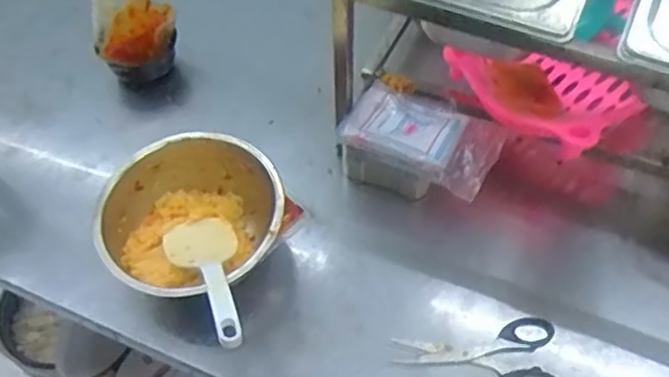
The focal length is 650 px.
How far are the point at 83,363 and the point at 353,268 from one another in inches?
23.00

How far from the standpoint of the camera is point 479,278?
67.5 cm

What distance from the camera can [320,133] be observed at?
0.749 m

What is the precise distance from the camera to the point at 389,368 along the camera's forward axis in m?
0.588

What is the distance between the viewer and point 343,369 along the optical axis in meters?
0.587

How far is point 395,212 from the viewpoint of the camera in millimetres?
708

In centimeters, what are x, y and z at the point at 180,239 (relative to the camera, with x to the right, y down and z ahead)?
(-15.1, 5.0, 63.9)

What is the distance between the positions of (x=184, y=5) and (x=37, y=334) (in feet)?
2.331

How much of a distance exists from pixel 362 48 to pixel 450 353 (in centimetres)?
34.8

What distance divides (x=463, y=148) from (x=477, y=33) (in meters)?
0.127

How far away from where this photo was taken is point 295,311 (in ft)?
2.042

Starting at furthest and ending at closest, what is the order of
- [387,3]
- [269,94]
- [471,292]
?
[269,94]
[471,292]
[387,3]

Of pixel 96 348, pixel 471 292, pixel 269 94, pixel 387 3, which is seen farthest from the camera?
pixel 96 348

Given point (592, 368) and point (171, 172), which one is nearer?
point (592, 368)

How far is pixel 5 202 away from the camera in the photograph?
715 mm

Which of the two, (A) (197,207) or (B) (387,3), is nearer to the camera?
(B) (387,3)

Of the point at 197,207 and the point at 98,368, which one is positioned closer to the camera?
the point at 197,207

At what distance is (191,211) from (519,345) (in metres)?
0.344

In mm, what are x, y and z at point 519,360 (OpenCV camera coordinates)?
(168, 156, 582)

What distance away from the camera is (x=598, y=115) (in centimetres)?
68.0

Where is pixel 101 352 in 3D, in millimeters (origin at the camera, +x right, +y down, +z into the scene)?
(-366, 257, 1026)

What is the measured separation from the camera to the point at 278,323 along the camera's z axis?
619mm

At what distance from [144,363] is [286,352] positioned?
59.7 centimetres
